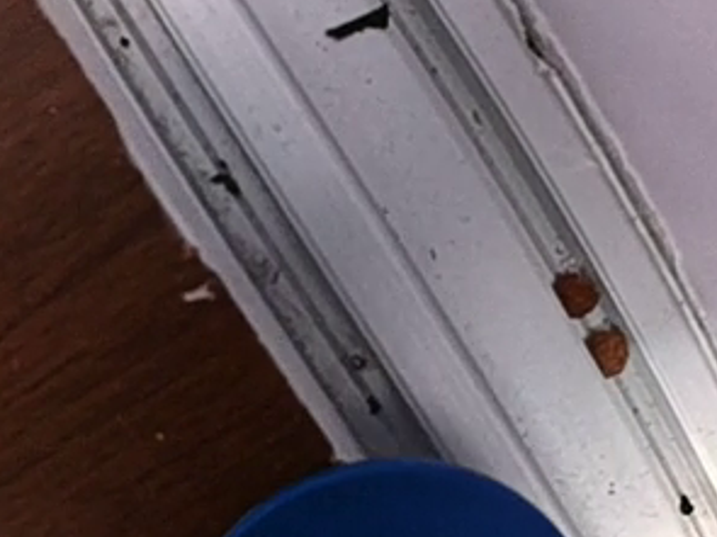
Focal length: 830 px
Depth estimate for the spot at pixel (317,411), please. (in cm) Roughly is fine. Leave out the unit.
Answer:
9
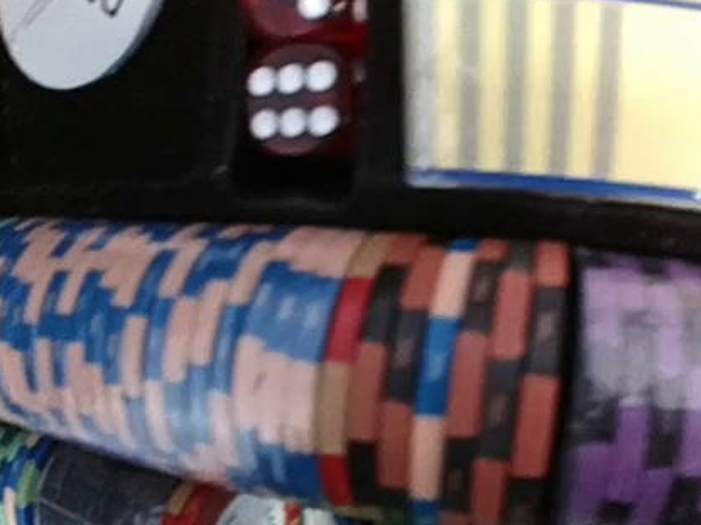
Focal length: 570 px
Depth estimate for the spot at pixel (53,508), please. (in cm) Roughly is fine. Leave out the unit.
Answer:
9
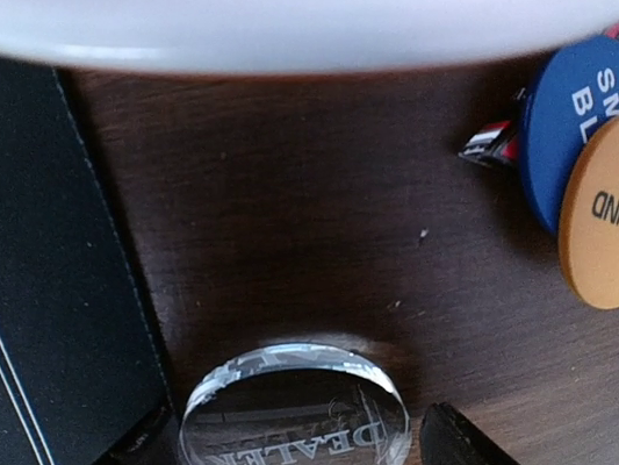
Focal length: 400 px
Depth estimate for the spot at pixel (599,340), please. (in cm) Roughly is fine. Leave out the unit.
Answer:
11
